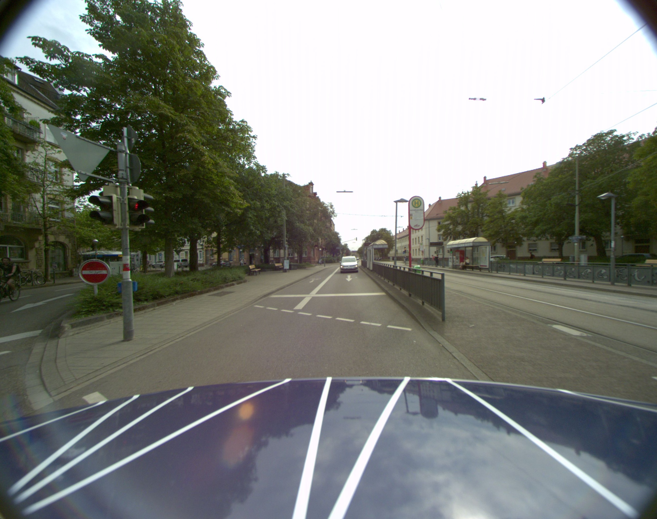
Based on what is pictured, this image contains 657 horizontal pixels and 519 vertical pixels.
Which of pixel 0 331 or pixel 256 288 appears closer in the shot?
pixel 0 331

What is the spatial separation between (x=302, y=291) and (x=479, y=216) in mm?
43241

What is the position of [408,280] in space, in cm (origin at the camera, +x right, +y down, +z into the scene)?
(260, 62, 763)

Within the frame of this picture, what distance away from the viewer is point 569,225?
26.3 metres

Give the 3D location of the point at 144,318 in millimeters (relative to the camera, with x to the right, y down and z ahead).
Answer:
(-5311, 1617, 6624)

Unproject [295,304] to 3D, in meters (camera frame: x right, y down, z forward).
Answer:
(-1.28, 1.56, 8.55)

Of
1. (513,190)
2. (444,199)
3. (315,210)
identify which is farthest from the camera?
(444,199)

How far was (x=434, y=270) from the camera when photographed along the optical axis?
908 inches

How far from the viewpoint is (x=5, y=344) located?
492 cm

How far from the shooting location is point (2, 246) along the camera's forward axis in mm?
17804

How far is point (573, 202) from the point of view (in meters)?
23.9

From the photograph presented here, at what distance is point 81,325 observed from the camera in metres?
5.42

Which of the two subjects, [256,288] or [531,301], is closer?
[531,301]

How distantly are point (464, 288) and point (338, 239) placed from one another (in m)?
58.9

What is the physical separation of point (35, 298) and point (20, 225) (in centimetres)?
1184

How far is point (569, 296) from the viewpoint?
8351 mm

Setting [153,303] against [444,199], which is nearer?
[153,303]

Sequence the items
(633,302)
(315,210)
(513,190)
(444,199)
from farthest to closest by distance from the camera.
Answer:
1. (444,199)
2. (513,190)
3. (315,210)
4. (633,302)

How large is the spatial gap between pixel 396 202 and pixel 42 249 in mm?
29883

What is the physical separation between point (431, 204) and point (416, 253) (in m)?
13.6

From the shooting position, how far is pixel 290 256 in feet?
169

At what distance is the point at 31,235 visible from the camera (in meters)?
19.4

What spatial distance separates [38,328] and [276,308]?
6.20 metres
